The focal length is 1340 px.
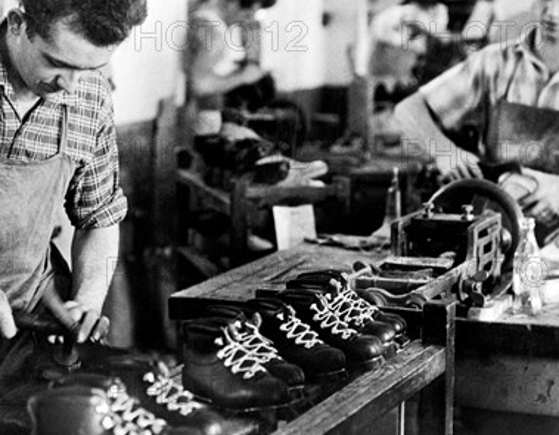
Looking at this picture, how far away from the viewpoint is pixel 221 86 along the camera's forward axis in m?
9.33

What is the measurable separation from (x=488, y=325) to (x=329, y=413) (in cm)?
126

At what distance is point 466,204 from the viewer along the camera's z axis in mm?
3987

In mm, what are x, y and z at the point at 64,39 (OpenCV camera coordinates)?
(-445, -368, 2759)

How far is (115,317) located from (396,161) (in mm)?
1761

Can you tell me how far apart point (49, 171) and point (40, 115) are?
131mm

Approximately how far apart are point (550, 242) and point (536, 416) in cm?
95

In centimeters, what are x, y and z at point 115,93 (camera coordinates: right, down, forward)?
(-106, -80, 864)

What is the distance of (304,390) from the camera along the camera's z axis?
2.54m

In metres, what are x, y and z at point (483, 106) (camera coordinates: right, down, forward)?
(0.81, -0.44, 5.36)

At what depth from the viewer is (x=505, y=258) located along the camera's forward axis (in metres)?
3.92

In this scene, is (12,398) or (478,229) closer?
(12,398)

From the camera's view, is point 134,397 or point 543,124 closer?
point 134,397

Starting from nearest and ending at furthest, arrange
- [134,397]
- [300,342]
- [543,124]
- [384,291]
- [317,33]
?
[134,397] < [300,342] < [384,291] < [543,124] < [317,33]

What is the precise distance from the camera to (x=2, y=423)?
2509mm

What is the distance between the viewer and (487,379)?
3643 mm

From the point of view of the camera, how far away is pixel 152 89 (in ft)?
31.1

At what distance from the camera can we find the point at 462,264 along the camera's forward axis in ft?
11.7

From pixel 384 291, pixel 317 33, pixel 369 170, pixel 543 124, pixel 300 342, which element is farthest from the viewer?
pixel 317 33

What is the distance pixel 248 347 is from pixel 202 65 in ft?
23.2

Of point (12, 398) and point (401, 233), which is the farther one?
point (401, 233)

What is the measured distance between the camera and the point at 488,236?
3.75 metres

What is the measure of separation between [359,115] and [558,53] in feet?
21.8
